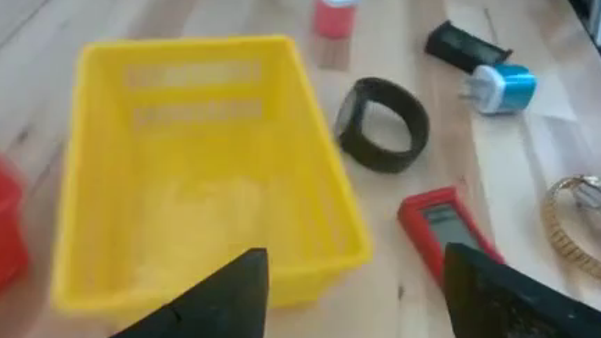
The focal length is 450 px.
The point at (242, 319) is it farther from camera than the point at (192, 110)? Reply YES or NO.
NO
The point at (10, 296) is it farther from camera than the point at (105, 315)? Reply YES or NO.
YES
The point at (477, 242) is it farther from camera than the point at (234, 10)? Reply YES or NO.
NO
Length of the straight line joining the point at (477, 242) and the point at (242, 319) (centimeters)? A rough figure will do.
19cm
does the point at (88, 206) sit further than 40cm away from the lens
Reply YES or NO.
NO
